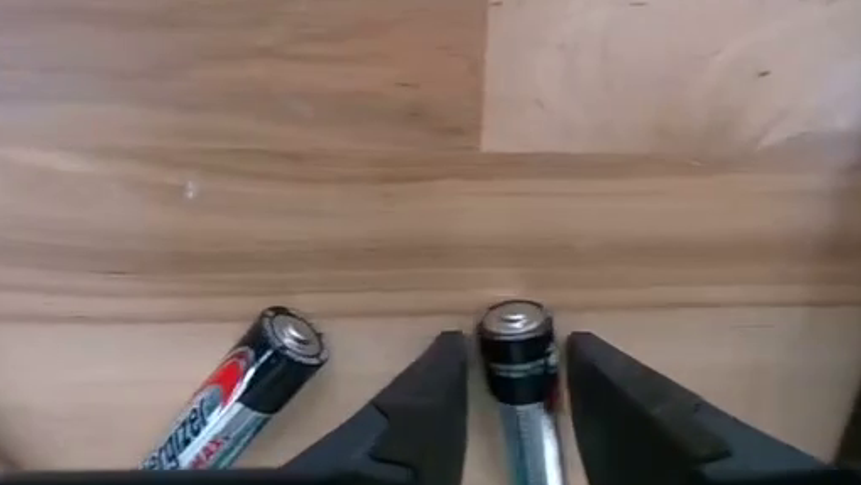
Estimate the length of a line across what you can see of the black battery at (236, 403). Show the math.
True size ≈ 1.3 cm
Endpoints: (207, 379), (264, 427)
Size in pixels = √((264 − 207)² + (427 − 379)²) = 75 px
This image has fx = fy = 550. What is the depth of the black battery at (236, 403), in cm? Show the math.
Depth = focal length × true size ÷ size in pixels = 550 × 1.3 ÷ 75 = 9.5 cm
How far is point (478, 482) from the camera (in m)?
0.12
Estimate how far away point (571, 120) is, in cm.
8.9
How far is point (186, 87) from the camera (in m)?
0.08
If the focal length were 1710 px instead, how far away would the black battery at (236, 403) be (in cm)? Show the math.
Depth = focal length × true size ÷ size in pixels = 1710 × 1.3 ÷ 75 = 29.6 cm
